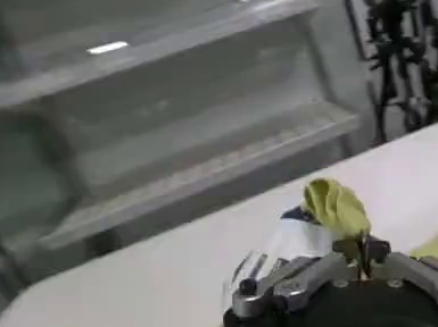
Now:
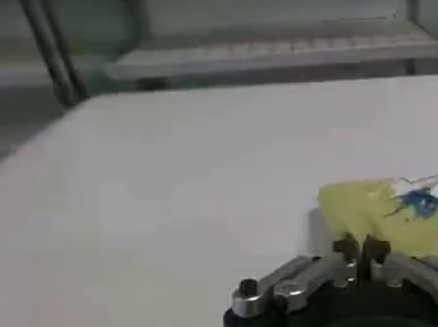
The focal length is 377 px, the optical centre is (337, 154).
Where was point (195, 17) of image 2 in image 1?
[128, 158]
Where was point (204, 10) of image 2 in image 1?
[135, 149]
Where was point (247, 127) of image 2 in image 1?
[179, 273]
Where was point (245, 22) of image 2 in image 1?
[177, 147]
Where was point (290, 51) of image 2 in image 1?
[223, 166]
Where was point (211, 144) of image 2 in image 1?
[145, 305]
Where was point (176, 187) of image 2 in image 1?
out of view
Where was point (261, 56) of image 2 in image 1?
[197, 179]
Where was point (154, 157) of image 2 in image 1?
out of view
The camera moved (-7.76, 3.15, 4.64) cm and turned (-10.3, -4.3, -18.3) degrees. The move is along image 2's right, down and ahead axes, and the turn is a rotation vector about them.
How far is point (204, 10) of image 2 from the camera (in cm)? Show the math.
Same point in image 1: (135, 149)
Lens distortion: small
Without the rotation = (135, 149) rotated by (10.3, 4.3, 18.3) degrees = (186, 24)
Shift in x = 186 - 204 = -18 px
Pixels from centre = 186 - 337 = -151 px
Depth = (focal length · move right - pixels from centre · move ahead) / shift = (377 · (-7.76) - (-151) · 4.64) / (-18) = (-2925.52 - (-700.64)) / (-18) = -2224.88 / (-18) = 123.6 cm
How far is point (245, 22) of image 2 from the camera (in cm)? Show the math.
Same point in image 1: (177, 147)
Lens distortion: small
Without the rotation = (177, 147) rotated by (10.3, 4.3, 18.3) degrees = (226, 34)
Shift in x = 226 - 245 = -19 px
Pixels from centre = 226 - 337 = -111 px
Depth = (focal length · move right - pixels from centre · move ahead) / shift = (377 · (-7.76) - (-111) · 4.64) / (-19) = (-2925.52 - (-515.04)) / (-19) = -2410.48 / (-19) = 126.9 cm
